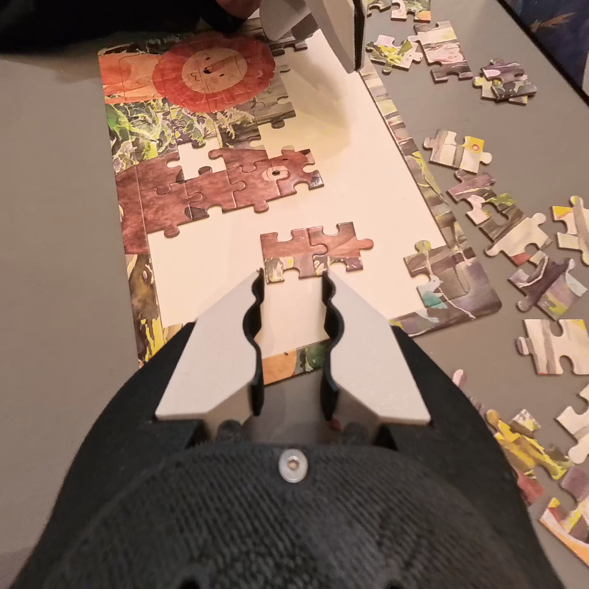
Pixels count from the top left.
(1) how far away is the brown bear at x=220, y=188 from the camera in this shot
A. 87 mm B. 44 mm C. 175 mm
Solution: C
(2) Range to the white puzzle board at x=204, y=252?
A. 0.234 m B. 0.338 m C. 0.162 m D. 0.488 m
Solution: C
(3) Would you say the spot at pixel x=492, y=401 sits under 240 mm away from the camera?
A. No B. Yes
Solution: B
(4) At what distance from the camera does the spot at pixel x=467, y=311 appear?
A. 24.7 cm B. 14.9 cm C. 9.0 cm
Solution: B
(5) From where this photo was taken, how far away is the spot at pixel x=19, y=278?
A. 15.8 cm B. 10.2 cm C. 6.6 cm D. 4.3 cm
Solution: A
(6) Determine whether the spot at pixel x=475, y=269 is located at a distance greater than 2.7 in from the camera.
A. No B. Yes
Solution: B
